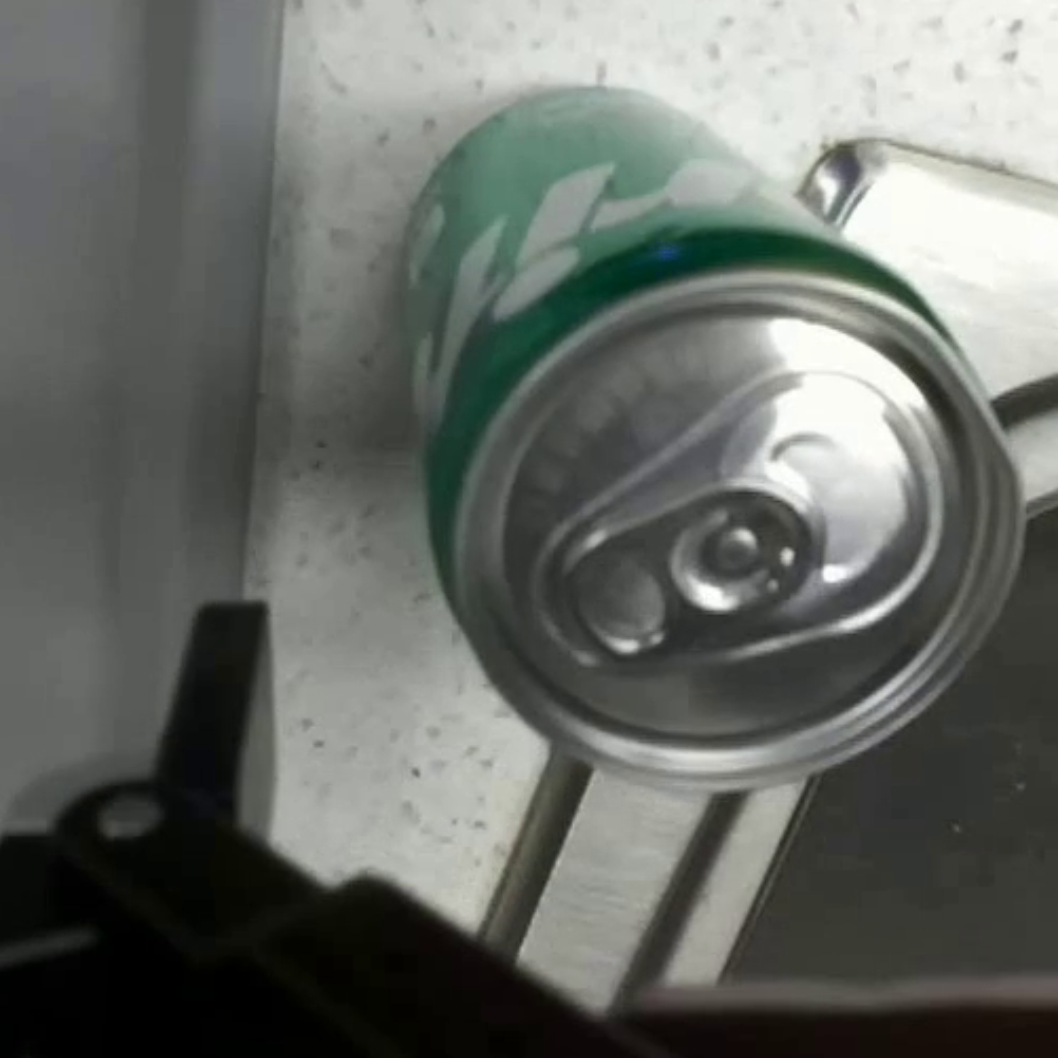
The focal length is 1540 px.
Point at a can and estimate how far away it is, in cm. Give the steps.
Location: (716, 463)
Edge pixels: (494, 684), (840, 236)
Size in pixels = √((840 − 494)² + (684 − 236)²) = 566 px
Actual size ≈ 5.3 cm
Depth = focal length × actual size / size in pixels = 1540 × 5.3 / 566 = 14.4 cm
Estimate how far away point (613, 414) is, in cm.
14.2
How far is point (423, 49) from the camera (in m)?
0.227
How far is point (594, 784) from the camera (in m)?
0.274
